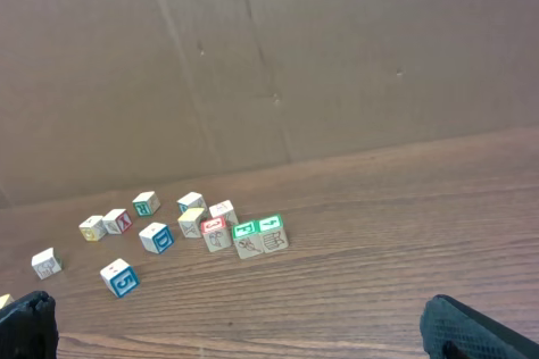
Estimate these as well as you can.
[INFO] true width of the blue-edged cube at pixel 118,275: 0.034 m
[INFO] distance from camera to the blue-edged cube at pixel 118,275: 0.440 m
